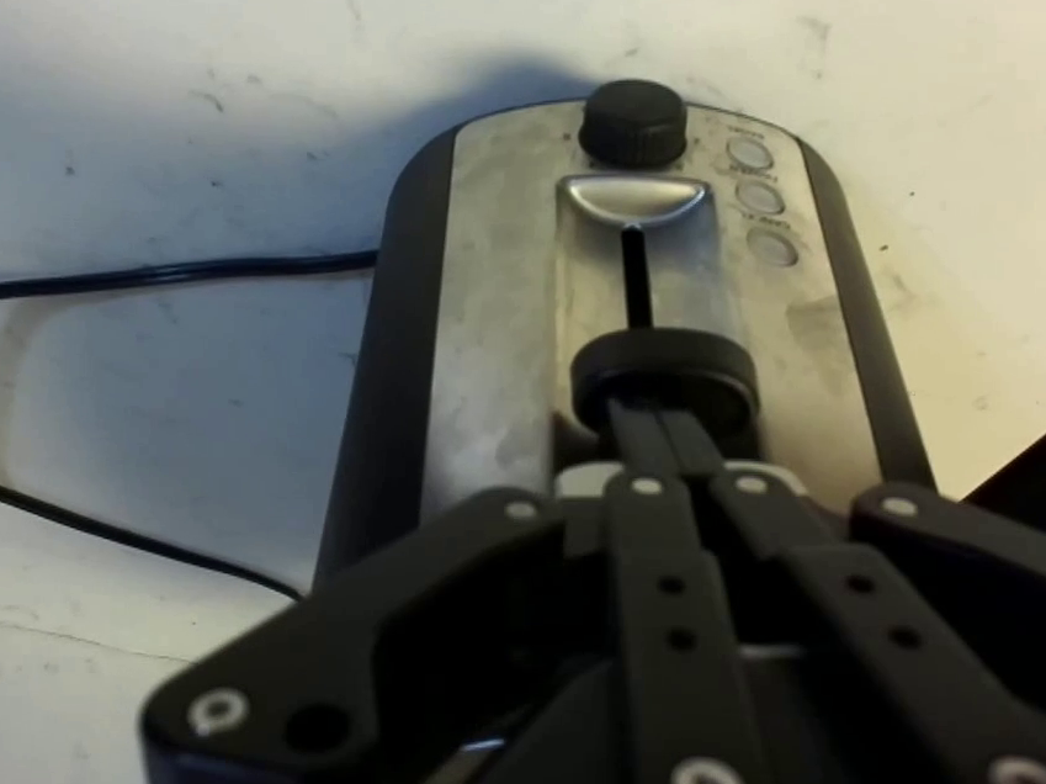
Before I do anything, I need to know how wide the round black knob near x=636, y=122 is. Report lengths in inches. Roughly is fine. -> A grasp on the round black knob near x=636, y=122 requires a jaw opening of about 1 in.
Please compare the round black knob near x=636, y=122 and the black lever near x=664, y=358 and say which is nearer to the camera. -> In the depth comparison of the round black knob near x=636, y=122 and the black lever near x=664, y=358, the closer one is the black lever.
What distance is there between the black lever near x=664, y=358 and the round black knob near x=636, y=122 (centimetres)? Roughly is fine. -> The vector from the black lever near x=664, y=358 to the round black knob near x=636, y=122 has a length of 9 cm.
